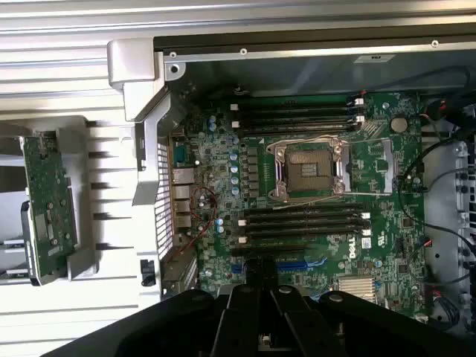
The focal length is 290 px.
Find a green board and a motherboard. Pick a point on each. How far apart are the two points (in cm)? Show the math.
Green board: pixel (52, 237), depth ≈ 31.7 cm
Motherboard: pixel (290, 178), depth ≈ 35.9 cm
Offset across the image ≈ 27.5 cm
Depth offset = 35.9 - 31.7 = 4.2 cm
Distance = √(offset across the image² + depth offset²) = √(27.5² + 4.2²) = 27.8 cm
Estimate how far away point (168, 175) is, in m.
0.321
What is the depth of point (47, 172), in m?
0.317
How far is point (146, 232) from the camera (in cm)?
21.0
